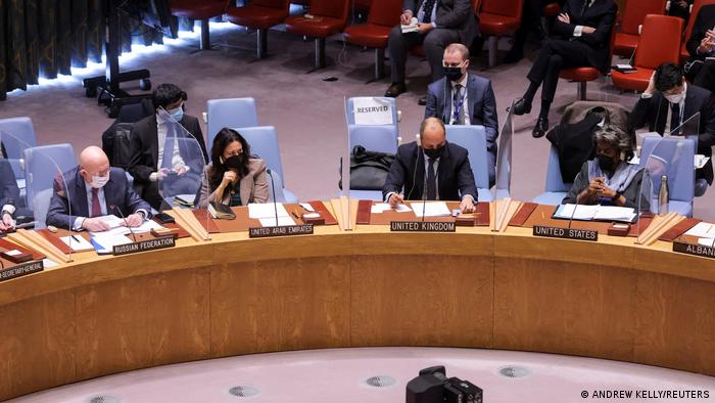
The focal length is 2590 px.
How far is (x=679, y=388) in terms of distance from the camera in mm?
12180

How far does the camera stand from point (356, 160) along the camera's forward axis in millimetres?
15531

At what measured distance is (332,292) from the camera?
1281 centimetres

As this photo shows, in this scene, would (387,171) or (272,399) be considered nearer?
(272,399)

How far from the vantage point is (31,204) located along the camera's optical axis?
47.3 ft

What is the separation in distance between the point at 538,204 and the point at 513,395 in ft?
5.47

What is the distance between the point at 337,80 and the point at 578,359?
10.8 meters

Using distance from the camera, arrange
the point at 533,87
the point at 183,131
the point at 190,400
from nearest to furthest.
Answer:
the point at 190,400, the point at 183,131, the point at 533,87

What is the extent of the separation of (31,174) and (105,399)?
276 cm

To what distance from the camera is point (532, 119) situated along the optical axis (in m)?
21.1

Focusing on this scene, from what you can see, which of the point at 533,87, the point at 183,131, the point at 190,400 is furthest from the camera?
the point at 533,87

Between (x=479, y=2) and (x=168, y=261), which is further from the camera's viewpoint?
(x=479, y=2)

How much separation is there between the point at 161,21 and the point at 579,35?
4076mm

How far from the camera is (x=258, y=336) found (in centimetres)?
1276

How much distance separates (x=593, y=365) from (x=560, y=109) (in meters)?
9.16

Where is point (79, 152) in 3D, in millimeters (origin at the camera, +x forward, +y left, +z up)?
(19312, 2079, 362)

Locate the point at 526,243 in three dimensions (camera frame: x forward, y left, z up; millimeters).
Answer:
(12508, -818, -205)

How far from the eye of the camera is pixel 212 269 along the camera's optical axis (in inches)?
488

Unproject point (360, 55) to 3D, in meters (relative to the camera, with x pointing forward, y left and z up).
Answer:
(24.84, -0.02, 1.40)

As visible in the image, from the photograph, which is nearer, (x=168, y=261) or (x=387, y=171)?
(x=168, y=261)

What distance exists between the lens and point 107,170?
43.1 ft

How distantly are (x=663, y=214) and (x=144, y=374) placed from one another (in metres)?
2.75

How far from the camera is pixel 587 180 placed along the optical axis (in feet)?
46.0
